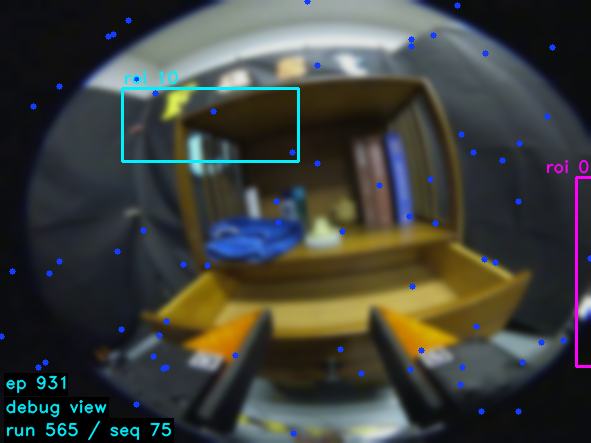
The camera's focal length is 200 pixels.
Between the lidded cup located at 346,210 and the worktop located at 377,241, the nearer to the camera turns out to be the worktop.
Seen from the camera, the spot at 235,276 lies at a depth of 48 cm.
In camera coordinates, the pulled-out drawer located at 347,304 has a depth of 35 cm.
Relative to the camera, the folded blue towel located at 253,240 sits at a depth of 40 cm.
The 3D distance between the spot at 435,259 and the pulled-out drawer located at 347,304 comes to 22 cm.
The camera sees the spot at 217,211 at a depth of 50 cm.
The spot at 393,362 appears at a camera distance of 6 cm.
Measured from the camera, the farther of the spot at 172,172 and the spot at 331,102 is the spot at 172,172.
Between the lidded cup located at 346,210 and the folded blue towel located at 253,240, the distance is 29 cm.
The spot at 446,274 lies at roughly 31 cm from the camera.
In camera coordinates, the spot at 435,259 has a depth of 35 cm.
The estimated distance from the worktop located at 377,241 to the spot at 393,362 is 32 cm.
